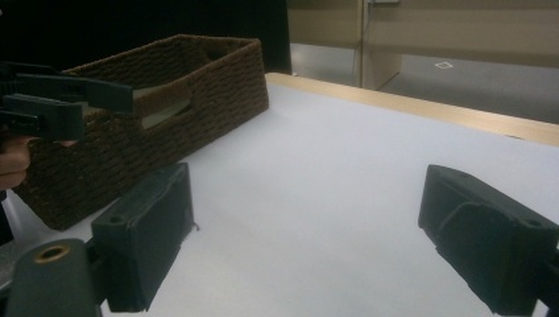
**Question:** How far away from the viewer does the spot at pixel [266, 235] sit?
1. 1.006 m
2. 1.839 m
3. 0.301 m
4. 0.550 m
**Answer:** 3.

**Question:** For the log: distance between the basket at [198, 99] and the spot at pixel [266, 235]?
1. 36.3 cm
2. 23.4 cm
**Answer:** 2.

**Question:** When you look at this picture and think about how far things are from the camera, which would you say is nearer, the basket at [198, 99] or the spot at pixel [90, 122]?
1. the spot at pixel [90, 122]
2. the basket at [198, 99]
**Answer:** 1.

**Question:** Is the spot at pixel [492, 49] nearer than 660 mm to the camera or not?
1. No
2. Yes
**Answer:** 1.

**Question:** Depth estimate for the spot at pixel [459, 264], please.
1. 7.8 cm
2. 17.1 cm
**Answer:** 1.

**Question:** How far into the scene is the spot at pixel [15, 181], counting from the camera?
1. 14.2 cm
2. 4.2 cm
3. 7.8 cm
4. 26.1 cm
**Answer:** 4.

